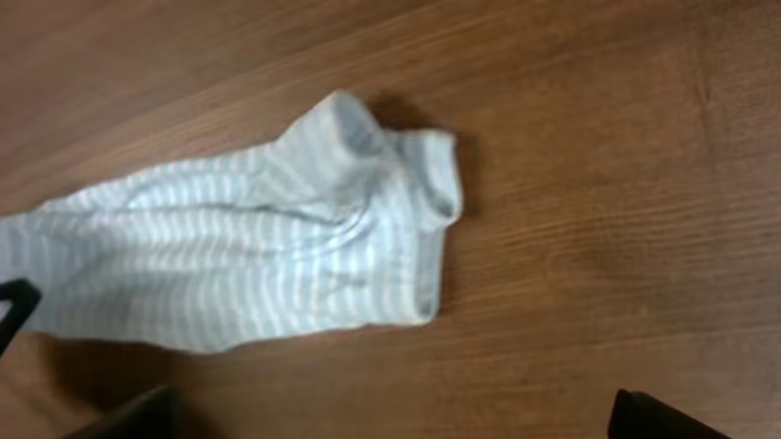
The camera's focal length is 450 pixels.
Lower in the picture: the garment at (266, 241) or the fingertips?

The fingertips.

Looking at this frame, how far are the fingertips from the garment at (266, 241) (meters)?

0.165 meters.

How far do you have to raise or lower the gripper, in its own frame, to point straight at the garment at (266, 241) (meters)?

0.025 meters down.

